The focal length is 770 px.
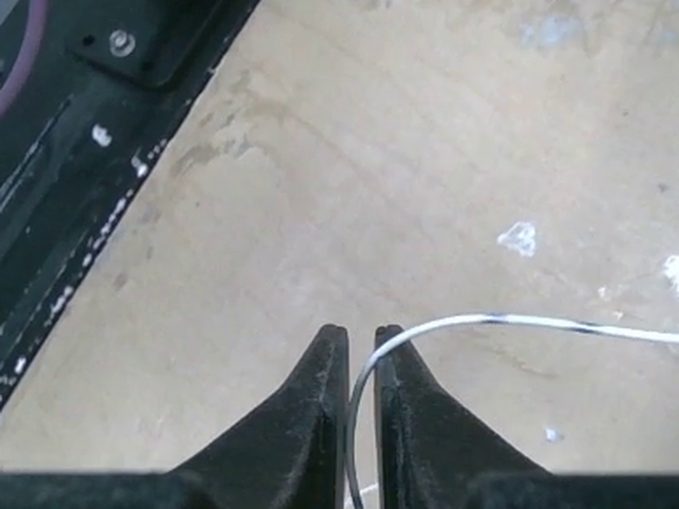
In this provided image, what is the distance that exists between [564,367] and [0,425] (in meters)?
0.25

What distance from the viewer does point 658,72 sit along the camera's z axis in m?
0.35

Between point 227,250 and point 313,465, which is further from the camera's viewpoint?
point 227,250

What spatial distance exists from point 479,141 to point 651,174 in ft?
0.26

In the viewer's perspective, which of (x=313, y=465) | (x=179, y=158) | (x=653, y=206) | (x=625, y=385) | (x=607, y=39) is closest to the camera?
(x=313, y=465)

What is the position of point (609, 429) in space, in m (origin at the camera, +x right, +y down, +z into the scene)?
(0.108, 0.070, 0.300)

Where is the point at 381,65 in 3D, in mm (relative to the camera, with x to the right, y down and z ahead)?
(21, -94, 381)

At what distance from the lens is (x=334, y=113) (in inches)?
14.82

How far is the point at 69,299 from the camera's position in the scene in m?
0.37

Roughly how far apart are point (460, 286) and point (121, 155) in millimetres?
184

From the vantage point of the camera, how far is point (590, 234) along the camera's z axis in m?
0.33

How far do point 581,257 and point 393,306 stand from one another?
84mm

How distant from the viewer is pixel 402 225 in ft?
1.14

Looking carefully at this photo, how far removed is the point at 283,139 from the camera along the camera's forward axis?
0.38m

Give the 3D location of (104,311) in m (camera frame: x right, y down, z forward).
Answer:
(-0.111, 0.027, 0.364)

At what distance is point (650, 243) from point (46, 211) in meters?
0.29

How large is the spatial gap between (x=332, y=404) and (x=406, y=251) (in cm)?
24.3

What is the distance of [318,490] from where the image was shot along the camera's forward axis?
0.08 metres

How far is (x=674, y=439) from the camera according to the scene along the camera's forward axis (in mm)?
293

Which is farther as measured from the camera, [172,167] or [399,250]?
[172,167]

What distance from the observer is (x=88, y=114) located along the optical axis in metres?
0.40

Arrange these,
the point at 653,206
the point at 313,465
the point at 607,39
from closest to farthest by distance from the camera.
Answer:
the point at 313,465 → the point at 653,206 → the point at 607,39

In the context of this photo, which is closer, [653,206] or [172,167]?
[653,206]
